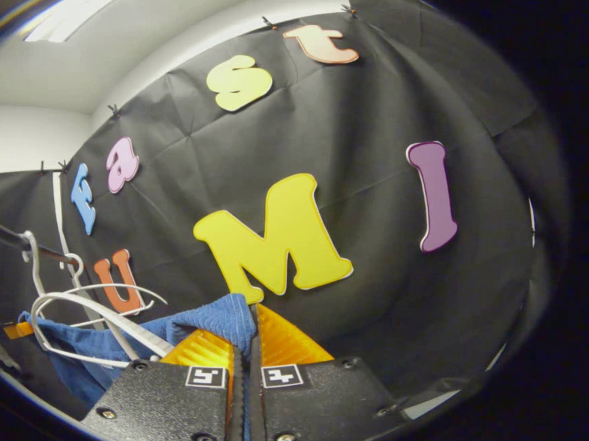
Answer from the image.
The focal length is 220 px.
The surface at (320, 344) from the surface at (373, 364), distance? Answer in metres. approx 0.219 m
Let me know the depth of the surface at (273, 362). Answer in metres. About 0.076 m.
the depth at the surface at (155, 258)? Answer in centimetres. Estimated at 59.1 cm.
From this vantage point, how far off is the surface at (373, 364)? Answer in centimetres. 50.4 cm, roughly.
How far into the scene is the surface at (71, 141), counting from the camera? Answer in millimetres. The depth is 1031 mm.
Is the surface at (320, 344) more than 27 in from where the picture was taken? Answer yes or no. no
